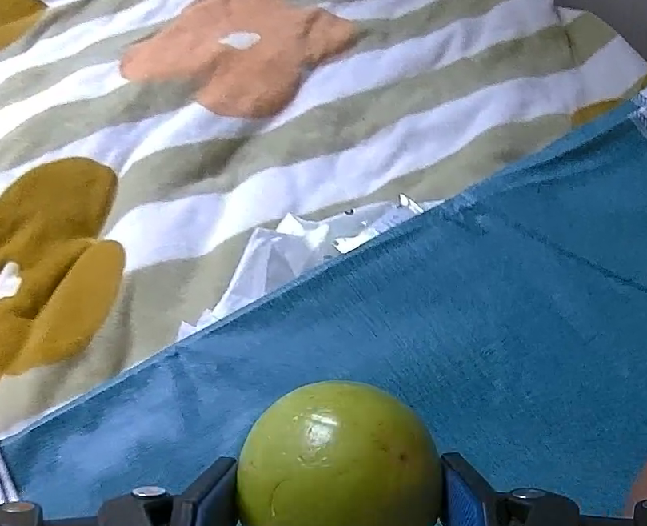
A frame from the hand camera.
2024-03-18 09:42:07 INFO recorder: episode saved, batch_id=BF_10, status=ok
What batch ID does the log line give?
BF_10
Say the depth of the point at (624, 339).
The point at (624, 339) sits 10 in from the camera.
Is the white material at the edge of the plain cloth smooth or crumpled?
Crumpled
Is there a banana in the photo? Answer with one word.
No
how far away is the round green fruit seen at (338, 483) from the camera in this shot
The round green fruit seen at (338, 483) sits 5 in from the camera.
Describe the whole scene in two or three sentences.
A black gripper at the bottom of the view has a round green fruit between its jaws. Behind it lies a blue cloth, with crumpled white material poking out from its edge. Beyond that is a striped white and grey-green fabric decorated with orange and mustard flowers.
